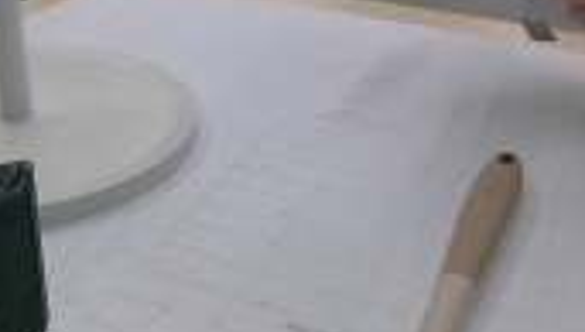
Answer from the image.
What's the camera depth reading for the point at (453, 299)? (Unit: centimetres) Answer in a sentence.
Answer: From where the picture was taken, the point at (453, 299) is about 31.0 centimeters away.
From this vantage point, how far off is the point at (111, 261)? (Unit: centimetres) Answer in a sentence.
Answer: Relative to the camera, the point at (111, 261) sits at a depth of 33.2 centimeters.
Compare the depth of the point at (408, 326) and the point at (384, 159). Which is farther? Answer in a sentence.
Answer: Measured from the camera, the farther of the point at (408, 326) and the point at (384, 159) is the point at (384, 159).
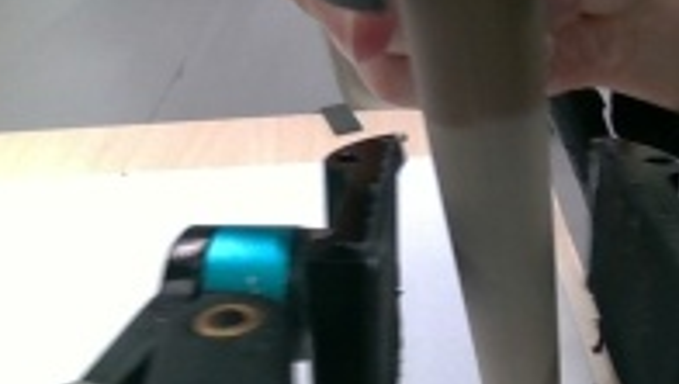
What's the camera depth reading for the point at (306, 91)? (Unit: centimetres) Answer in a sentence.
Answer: From where the picture was taken, the point at (306, 91) is about 204.0 centimeters away.
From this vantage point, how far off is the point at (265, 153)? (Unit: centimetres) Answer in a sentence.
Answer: Relative to the camera, the point at (265, 153) sits at a depth of 50.2 centimeters.
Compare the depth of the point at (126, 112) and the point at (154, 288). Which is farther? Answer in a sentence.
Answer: Measured from the camera, the farther of the point at (126, 112) and the point at (154, 288) is the point at (126, 112).
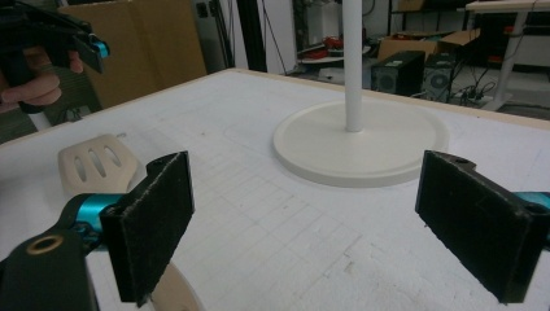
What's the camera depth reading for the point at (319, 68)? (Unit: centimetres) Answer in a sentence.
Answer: From where the picture was taken, the point at (319, 68) is about 302.2 centimeters away.
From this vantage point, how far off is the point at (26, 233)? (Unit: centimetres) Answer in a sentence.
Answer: Relative to the camera, the point at (26, 233) sits at a depth of 28.5 centimeters.
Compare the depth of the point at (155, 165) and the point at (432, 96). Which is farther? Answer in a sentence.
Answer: Measured from the camera, the farther of the point at (155, 165) and the point at (432, 96) is the point at (432, 96).
